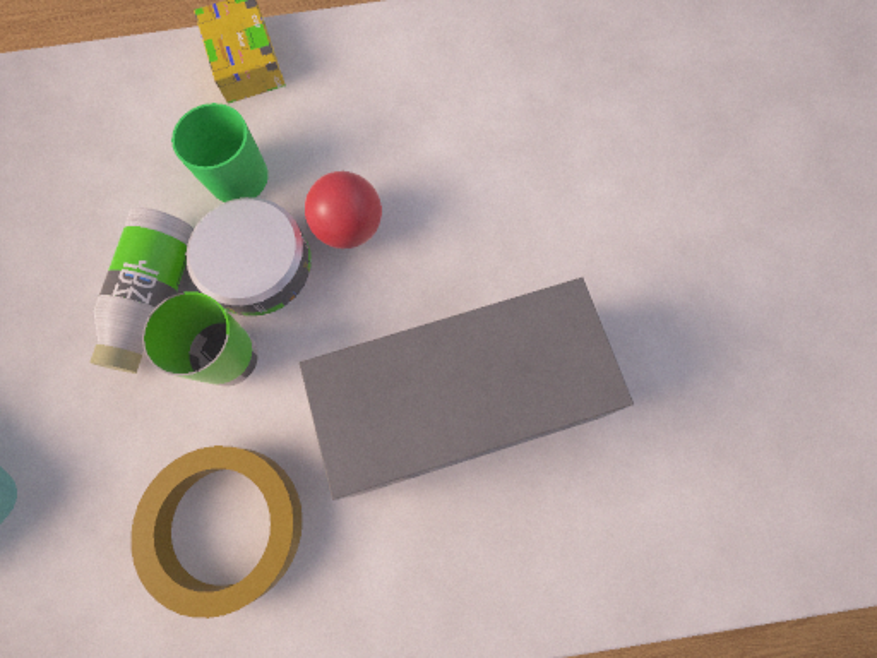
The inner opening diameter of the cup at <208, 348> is 5.2cm.
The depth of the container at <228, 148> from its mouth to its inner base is 5.1cm.
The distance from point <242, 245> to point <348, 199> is 8.6cm.
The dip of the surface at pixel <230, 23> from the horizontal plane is 0°.
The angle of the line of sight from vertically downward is 15°.
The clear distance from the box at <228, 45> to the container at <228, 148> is 4.5cm.
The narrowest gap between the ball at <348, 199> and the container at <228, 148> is 5.0cm.
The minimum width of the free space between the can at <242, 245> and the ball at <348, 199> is 0.7cm.
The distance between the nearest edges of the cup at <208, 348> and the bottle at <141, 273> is 2.2cm.
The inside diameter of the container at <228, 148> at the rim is 5.1cm.
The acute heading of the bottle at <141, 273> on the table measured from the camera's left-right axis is 79°.
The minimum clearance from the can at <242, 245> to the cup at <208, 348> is 0.8cm.
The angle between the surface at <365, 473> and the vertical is 90°.
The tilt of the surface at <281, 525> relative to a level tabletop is 0°.
